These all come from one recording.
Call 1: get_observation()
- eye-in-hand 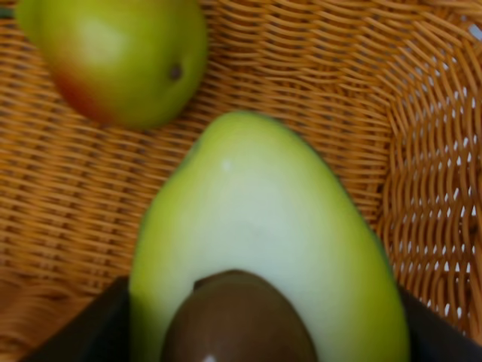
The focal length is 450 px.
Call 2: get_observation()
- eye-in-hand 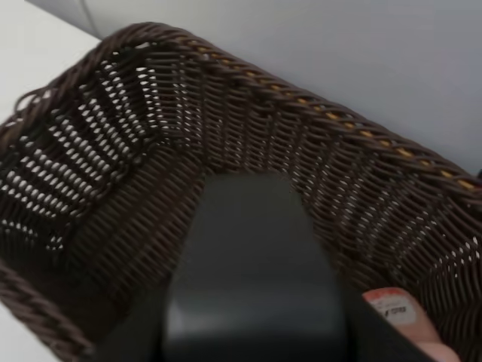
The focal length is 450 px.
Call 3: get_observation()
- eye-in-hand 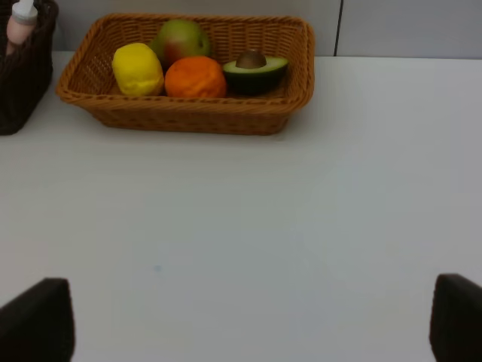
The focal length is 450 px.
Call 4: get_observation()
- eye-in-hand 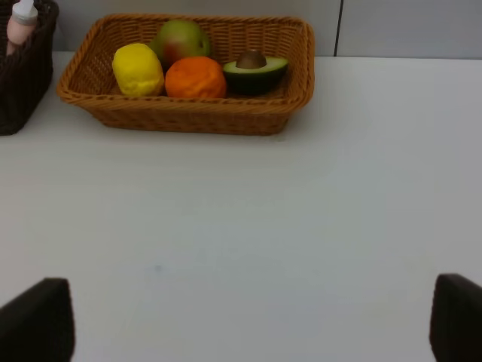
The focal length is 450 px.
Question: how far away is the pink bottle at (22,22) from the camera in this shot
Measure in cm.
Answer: 55.4 cm

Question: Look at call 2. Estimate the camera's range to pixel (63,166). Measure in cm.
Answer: 31.0 cm

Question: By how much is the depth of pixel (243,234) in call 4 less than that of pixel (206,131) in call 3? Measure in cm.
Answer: 9.8 cm

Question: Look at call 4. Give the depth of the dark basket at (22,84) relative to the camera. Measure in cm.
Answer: 55.1 cm

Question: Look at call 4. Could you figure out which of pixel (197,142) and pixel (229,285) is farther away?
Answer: pixel (197,142)

